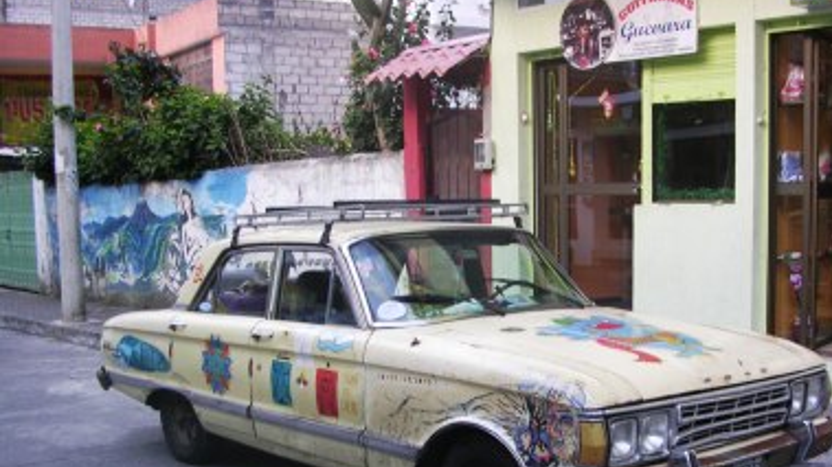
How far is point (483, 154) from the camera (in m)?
9.84
